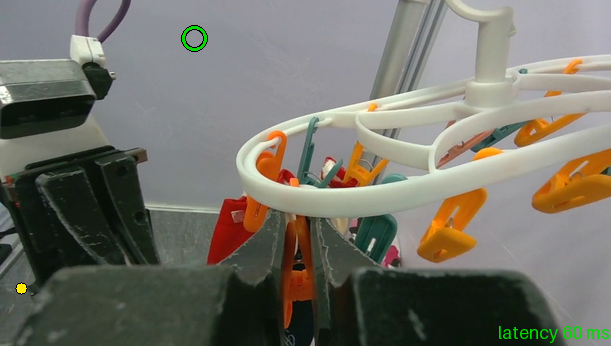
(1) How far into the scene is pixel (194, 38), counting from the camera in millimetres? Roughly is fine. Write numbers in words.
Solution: Six hundred six millimetres.
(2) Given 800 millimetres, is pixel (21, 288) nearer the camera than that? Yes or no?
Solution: Yes.
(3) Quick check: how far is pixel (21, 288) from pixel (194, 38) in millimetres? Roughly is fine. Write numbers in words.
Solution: Five hundred nineteen millimetres.
